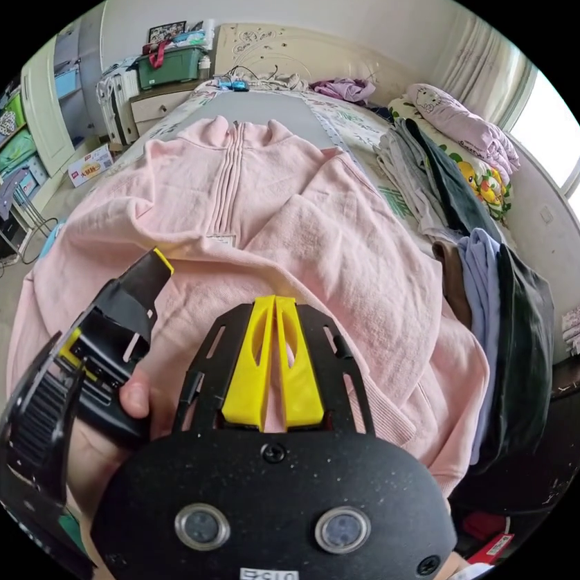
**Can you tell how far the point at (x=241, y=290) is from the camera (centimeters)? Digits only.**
19.6

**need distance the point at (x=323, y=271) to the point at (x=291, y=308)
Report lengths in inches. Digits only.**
5.0

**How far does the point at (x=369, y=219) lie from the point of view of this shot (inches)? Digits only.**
12.1

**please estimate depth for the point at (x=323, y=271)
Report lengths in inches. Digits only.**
8.9

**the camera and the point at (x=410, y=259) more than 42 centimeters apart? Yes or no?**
No

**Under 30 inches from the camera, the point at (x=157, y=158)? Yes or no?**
Yes

